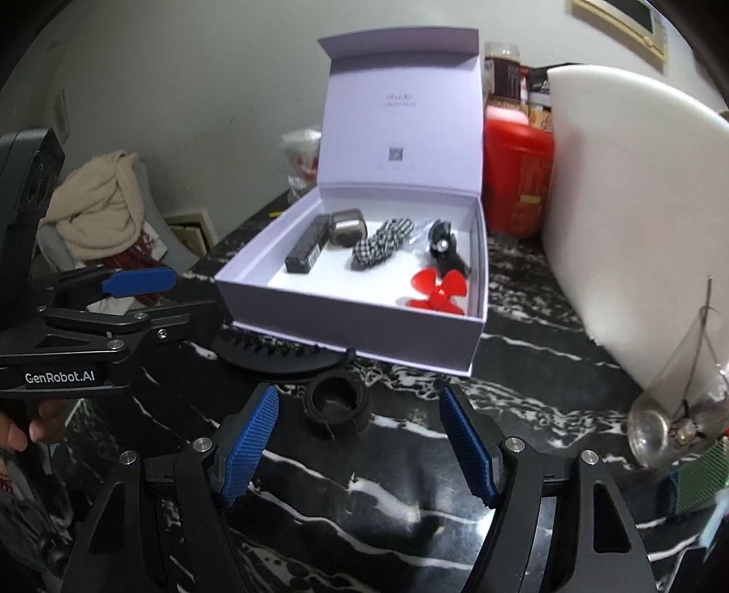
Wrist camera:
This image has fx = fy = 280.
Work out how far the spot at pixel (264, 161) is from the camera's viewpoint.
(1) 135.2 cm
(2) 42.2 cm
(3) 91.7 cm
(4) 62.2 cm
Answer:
(4) 62.2 cm
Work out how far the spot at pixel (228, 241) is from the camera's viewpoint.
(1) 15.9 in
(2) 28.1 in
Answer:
(1) 15.9 in
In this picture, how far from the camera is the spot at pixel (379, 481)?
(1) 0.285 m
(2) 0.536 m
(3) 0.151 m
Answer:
(3) 0.151 m
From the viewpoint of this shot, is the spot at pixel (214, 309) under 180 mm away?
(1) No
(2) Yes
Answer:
(2) Yes
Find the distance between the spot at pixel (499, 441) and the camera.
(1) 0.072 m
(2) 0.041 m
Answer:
(1) 0.072 m
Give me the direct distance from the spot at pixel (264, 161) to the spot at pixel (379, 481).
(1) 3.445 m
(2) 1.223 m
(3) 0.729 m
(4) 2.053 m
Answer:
(3) 0.729 m
